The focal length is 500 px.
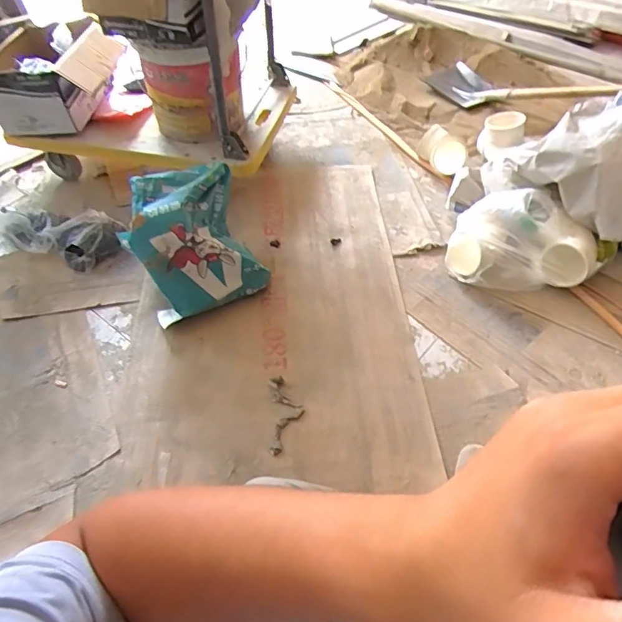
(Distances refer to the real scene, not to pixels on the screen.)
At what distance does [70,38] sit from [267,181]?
0.80m

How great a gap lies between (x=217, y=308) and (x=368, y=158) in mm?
852

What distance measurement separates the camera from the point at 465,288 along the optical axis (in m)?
1.35

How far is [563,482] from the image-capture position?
148mm

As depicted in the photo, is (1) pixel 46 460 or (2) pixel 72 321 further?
(2) pixel 72 321

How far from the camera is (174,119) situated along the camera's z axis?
4.842ft

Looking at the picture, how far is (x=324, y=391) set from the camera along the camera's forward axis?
114.9 cm

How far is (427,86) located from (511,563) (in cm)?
219.2

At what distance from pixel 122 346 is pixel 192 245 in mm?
326

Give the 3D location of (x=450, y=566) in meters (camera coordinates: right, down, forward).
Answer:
(0.047, 0.085, 0.166)

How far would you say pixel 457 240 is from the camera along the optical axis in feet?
4.54

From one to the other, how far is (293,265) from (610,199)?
0.83 m

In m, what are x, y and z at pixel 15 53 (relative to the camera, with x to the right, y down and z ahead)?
(-0.960, -0.837, 1.613)

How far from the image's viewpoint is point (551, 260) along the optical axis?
1.28 metres

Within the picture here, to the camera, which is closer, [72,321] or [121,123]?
[72,321]

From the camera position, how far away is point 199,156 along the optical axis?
1.57m

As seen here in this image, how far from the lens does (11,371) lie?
1.21 meters

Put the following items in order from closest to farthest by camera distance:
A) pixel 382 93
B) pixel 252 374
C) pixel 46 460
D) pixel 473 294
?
pixel 46 460 → pixel 252 374 → pixel 473 294 → pixel 382 93

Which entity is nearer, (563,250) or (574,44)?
(563,250)

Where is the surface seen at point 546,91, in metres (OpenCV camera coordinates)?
(0.872, -0.812, 1.841)

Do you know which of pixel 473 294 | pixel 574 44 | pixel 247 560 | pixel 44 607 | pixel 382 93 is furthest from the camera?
pixel 574 44

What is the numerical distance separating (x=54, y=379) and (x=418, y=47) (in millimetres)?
2021

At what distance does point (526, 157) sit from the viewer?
1.29 metres
